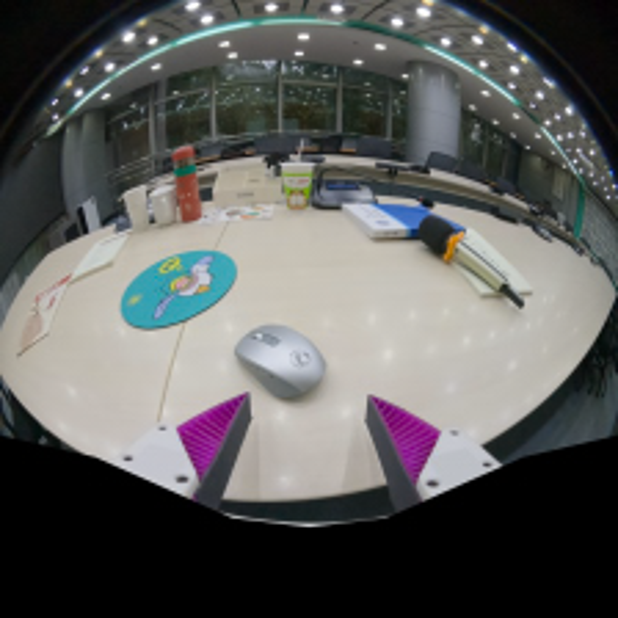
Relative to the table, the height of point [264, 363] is 0.033m.
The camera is 0.211m above the table.
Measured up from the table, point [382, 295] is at 0.000m.
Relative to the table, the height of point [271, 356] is 0.034m.
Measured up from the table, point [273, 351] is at 0.034m.
